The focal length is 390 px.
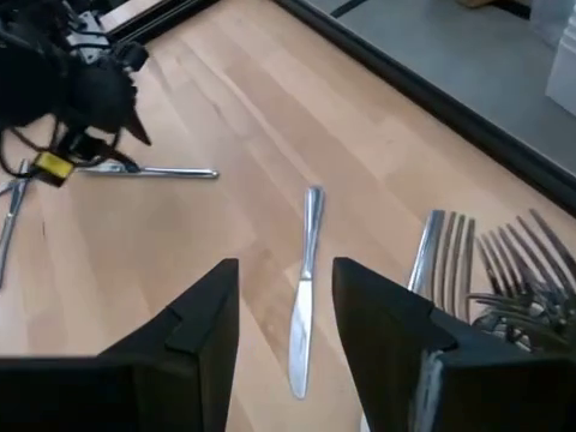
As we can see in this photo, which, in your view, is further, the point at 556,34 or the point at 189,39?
the point at 556,34

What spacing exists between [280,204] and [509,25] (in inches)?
68.74

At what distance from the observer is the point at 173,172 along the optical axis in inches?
19.50

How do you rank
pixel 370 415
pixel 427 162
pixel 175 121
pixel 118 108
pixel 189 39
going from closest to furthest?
1. pixel 370 415
2. pixel 118 108
3. pixel 427 162
4. pixel 175 121
5. pixel 189 39

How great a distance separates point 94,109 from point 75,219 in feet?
0.666

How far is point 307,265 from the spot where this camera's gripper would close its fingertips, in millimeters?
283

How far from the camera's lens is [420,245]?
37.9cm

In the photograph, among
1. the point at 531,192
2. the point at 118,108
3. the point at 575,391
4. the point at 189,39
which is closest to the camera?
the point at 575,391

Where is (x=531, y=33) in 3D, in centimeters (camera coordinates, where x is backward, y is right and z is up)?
(-164.8, 96.4, 73.2)

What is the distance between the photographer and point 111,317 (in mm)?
404

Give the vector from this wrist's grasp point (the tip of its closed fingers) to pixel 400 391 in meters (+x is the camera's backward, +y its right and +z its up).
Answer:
(0.038, 0.020, -0.014)

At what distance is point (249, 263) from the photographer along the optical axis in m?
0.407

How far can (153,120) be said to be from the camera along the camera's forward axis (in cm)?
56.6

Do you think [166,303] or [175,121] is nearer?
[166,303]

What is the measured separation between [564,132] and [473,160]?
4.046ft

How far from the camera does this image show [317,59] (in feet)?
1.822

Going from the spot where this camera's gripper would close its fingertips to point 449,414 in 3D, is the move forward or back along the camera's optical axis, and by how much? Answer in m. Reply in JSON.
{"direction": "back", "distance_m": 0.051}

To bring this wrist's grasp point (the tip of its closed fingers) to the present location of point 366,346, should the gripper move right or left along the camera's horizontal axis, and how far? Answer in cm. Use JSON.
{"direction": "right", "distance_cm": 1.7}

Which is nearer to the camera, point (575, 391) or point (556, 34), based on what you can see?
point (575, 391)

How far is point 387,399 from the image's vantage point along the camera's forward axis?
7.8 cm

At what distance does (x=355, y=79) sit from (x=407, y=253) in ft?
0.837

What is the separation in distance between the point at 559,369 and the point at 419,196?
38.3 centimetres

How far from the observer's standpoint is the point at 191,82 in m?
0.594

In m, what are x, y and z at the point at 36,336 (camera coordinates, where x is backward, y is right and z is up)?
(-0.410, -0.282, -0.135)

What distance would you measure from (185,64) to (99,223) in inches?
12.05

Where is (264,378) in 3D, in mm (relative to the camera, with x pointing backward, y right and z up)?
(-343, -21, -143)

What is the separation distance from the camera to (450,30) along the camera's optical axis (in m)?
1.768
